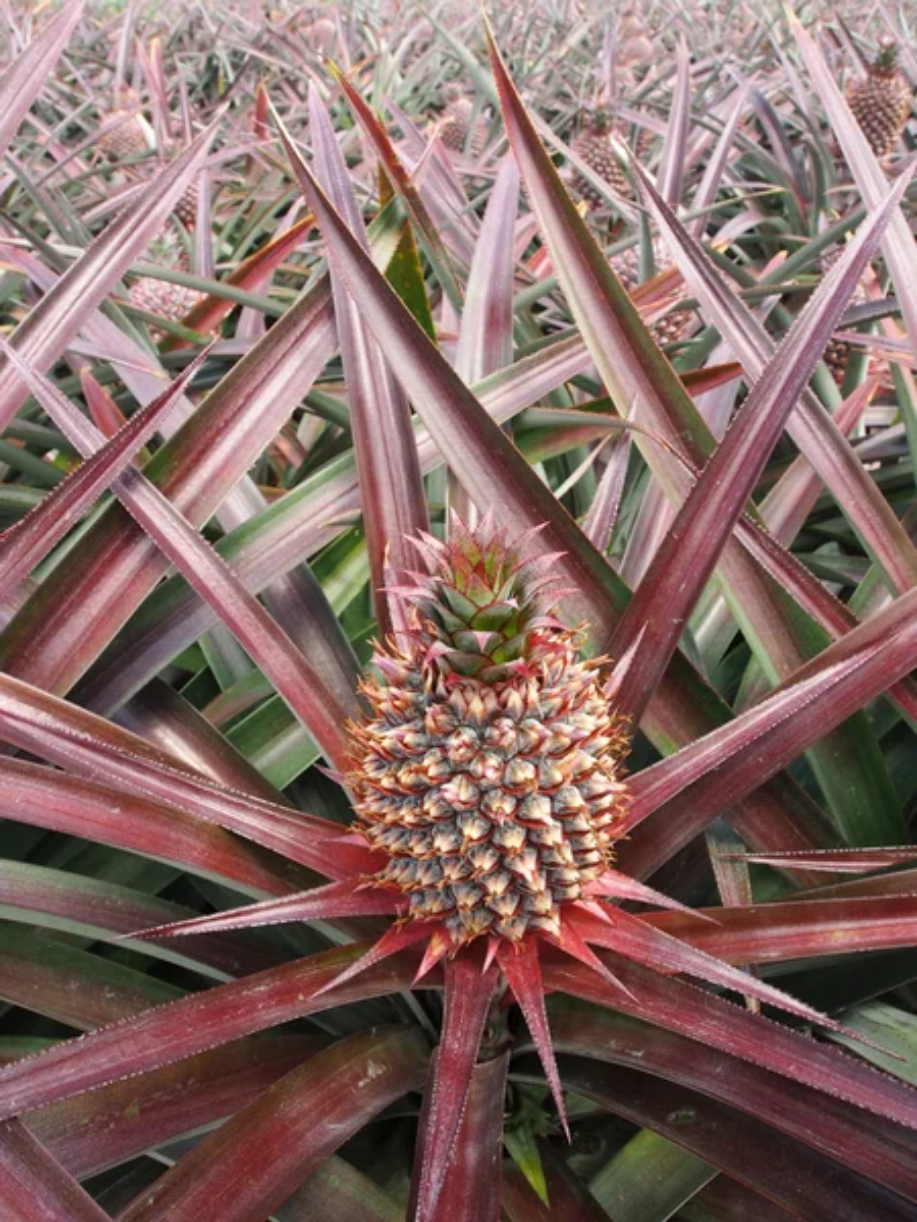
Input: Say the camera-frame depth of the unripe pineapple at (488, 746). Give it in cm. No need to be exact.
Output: The depth is 59 cm.
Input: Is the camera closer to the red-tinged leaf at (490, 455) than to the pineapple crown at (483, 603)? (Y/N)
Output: N.
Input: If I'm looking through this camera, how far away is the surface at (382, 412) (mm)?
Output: Estimated at 724 mm.
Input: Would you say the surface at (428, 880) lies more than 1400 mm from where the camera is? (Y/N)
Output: N.
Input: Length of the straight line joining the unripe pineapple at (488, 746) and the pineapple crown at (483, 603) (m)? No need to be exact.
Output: It comes to 0.06 m.
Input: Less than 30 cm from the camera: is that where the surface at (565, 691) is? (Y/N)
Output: N.
